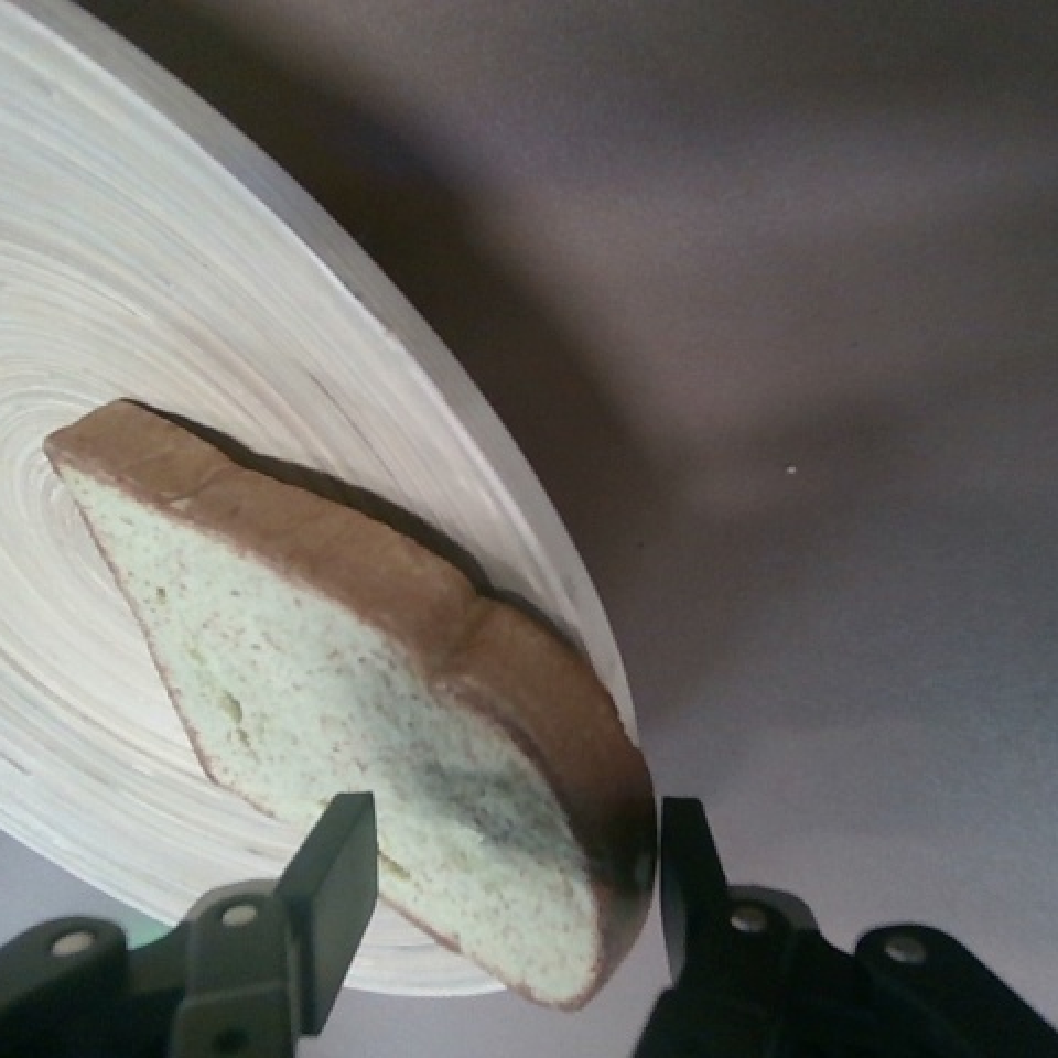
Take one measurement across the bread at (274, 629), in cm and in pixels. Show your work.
Physical span: about 14.6 cm
Endpoints: (62, 479), (649, 894)
Span in pixels = sqrt((649 - 62)^2 + (894 - 479)^2) = 719 px
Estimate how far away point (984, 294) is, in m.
0.125
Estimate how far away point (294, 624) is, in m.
0.157
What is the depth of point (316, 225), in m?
0.113
